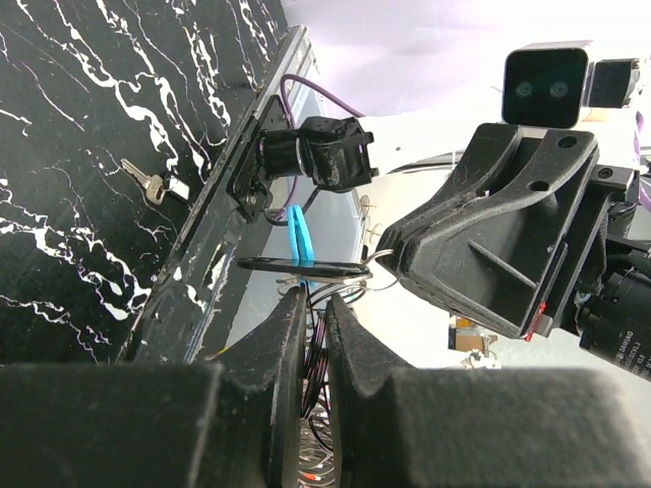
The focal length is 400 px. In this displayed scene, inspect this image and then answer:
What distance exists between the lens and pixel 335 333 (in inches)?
3.87

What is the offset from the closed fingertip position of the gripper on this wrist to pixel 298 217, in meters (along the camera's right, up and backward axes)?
(-0.006, 0.032, -0.020)

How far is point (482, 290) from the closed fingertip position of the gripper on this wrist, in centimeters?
7.5

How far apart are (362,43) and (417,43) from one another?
92mm

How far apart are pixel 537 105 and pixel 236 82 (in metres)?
0.37

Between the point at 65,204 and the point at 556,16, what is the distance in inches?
27.15

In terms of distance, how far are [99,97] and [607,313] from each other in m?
0.37

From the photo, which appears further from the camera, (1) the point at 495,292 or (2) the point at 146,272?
(2) the point at 146,272

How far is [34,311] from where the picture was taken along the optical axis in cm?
25.4

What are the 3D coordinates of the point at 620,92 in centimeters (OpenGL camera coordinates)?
(15.3, 7.8, -19.9)

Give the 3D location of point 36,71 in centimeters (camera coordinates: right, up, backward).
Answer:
(-18.3, 11.4, -25.6)

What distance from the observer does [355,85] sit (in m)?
0.76

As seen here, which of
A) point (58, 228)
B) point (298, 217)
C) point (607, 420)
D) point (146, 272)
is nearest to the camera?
point (607, 420)

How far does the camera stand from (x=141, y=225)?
34.2 centimetres

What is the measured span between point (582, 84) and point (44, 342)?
35.2 cm

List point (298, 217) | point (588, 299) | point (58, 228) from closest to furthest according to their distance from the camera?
point (298, 217)
point (588, 299)
point (58, 228)

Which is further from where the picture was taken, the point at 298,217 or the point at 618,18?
the point at 618,18

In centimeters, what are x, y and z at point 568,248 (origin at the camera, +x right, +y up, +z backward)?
(12.1, -0.1, -19.2)

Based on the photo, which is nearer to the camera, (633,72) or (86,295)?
(633,72)

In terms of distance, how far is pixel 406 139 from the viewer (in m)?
0.47

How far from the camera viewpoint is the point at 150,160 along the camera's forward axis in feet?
1.15

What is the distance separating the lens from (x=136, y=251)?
33.6cm

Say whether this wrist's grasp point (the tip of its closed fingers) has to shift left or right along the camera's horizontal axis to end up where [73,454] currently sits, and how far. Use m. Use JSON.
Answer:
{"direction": "left", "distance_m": 0.016}

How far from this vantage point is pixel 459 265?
0.502 ft

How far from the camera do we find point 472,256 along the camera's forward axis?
0.16 m

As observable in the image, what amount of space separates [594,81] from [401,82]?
578 millimetres

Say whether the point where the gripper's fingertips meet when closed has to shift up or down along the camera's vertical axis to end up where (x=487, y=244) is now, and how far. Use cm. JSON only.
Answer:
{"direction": "up", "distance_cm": 2.0}
